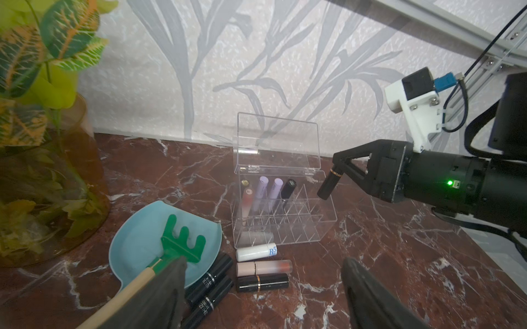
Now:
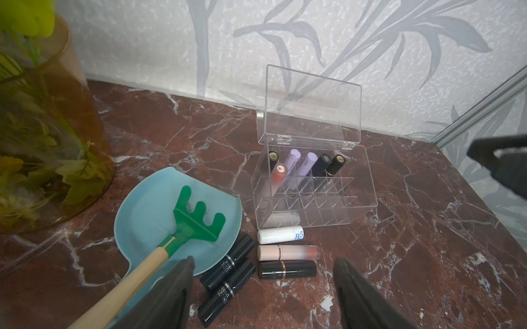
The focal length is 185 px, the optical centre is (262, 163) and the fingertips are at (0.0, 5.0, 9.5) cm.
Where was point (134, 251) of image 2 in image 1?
[125, 274]
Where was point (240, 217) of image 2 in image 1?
[220, 239]
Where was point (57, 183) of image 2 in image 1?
[62, 219]
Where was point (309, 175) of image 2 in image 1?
[279, 198]
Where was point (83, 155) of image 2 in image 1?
[84, 195]
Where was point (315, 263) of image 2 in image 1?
[288, 276]
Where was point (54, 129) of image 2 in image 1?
[61, 175]
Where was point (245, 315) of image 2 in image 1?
[224, 326]
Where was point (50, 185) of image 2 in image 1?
[54, 223]
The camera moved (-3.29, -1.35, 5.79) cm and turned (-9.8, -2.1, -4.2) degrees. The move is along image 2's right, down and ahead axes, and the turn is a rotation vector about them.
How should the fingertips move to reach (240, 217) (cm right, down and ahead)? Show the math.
Match in image 1: (220, 239)
Lens distortion: small, but non-square pixels can throw off triangulation
Estimated depth ≈ 26.8 cm
Right of the camera ≈ -3.2 cm
Down from the camera ≈ 7.3 cm
From the fingertips = (right, down, depth) − fingertips = (-3.2, 7.3, 26.8) − (0.0, 5.0, 9.5) = (-3.2, 2.3, 17.3) cm
Is that point where the fingertips would close? no
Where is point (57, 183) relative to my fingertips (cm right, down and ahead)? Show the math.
Match in image 1: (62, 219)
Lens distortion: small
Corrected for the turn = (62, 219) rotated by (9.8, 2.1, 4.2) degrees = (79, 171)
Shift in x = 79 − 57 = 22 px
Pixels from centre = 79 − 262 = -183 px
Depth = (focal length × move right − pixels from centre × move ahead) ÷ shift = (185 × (-3.29) − (-183) × 5.79) ÷ 22 = (-608.65 − (-1059.57)) ÷ 22 = 450.92 ÷ 22 = 20.5 cm
Right of the camera = (x − centre x) × depth ÷ focal length = (57 − 262) × 20.5 ÷ 185 = -22.7 cm
Down from the camera = (y − centre y) × depth ÷ focal length = (183 − 163) × 20.5 ÷ 185 = 2.2 cm
From the fingertips = (right, down, depth) − fingertips = (-22.7, 2.2, 20.5) − (0.0, 5.0, 9.5) = (-22.7, -2.8, 11.0) cm
Is that point where the fingertips would close? no
